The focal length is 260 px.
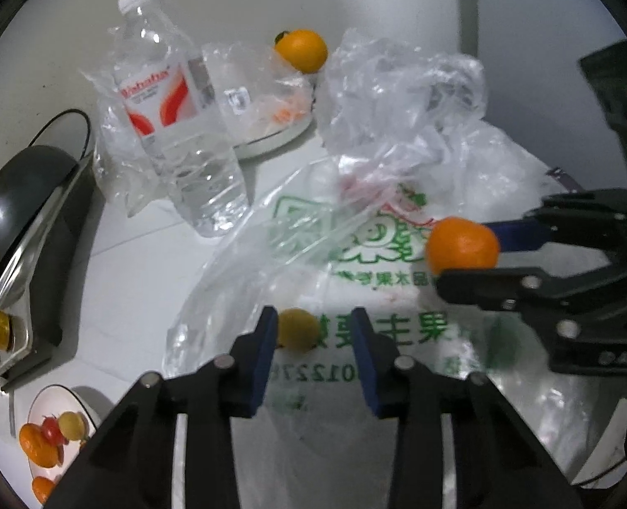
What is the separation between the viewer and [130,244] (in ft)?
0.77

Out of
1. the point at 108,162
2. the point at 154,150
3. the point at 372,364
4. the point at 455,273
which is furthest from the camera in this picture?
the point at 108,162

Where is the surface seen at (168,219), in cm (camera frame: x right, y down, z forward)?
(-16.1, -3.9, 24.8)

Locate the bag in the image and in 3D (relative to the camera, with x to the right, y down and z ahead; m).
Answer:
(355, 248), at (0.030, -0.004, 0.184)

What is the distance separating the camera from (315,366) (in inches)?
5.38

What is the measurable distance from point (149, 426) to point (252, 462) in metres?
0.08

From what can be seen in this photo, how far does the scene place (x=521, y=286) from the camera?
75 millimetres

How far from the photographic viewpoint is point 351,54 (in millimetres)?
144

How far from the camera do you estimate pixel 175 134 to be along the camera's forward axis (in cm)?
14.0

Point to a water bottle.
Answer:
[182,129]

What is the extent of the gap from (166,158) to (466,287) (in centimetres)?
20.1

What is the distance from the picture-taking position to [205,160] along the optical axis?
0.548 feet

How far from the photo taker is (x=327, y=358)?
13.9 centimetres

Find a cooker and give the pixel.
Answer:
[19,191]

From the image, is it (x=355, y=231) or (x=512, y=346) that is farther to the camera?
(x=355, y=231)

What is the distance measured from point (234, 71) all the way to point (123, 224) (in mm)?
235

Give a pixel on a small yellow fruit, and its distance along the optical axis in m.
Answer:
(297, 330), 0.134 m

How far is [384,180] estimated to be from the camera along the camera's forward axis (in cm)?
14.8

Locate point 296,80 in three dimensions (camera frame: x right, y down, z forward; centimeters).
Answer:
(-2.0, -20.8, 25.3)

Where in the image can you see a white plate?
(45, 392)

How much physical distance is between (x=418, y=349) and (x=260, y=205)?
13.4cm

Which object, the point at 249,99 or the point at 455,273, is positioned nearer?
the point at 455,273
